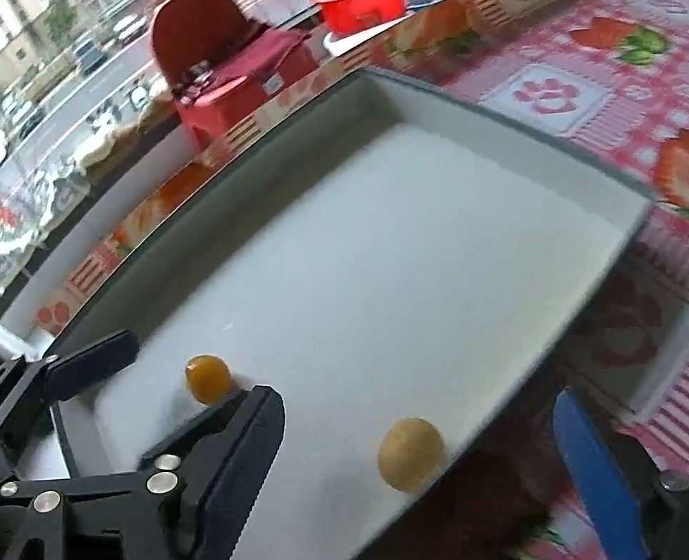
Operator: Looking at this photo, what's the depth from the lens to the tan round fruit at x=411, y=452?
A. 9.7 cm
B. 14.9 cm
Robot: B
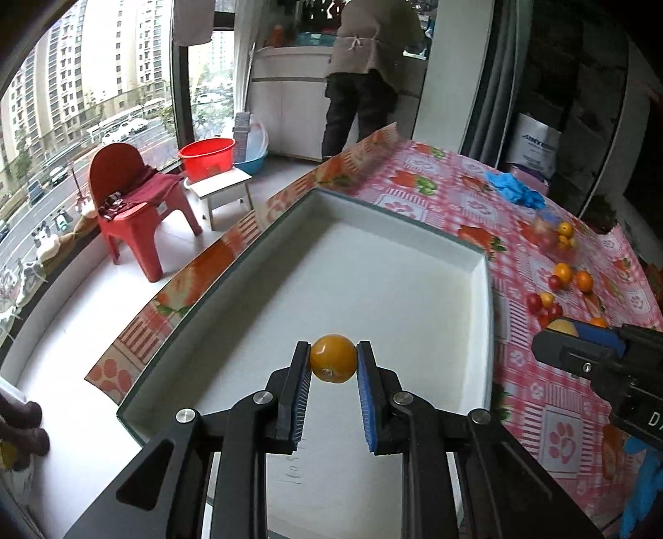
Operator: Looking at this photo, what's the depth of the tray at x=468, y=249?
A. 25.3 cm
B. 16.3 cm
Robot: A
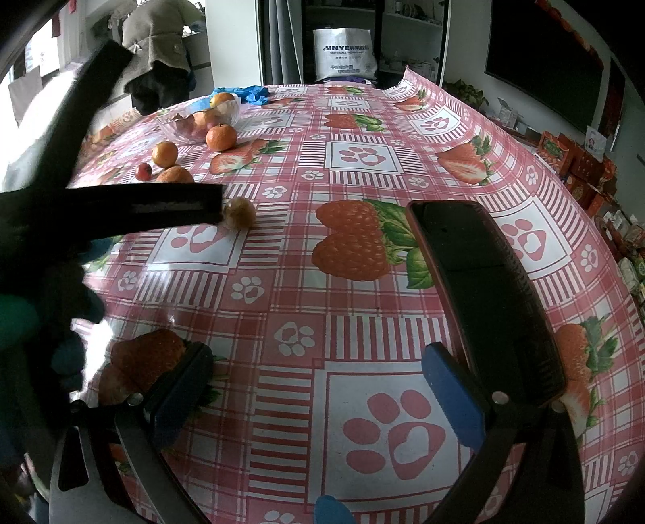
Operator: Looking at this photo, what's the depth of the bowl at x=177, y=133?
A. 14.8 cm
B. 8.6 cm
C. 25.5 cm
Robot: C
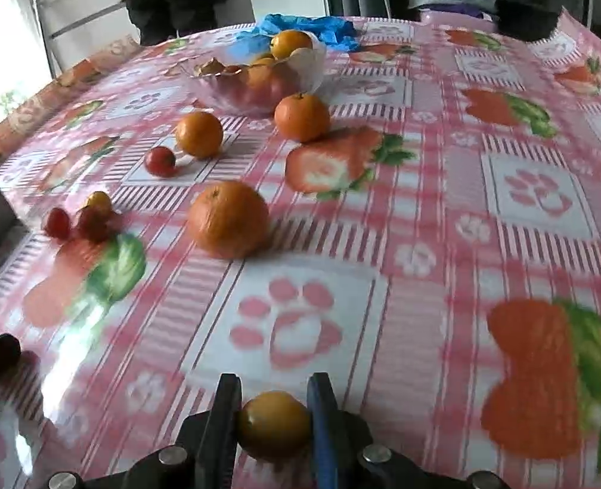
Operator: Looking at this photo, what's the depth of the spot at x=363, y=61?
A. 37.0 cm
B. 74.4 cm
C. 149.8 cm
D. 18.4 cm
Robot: A
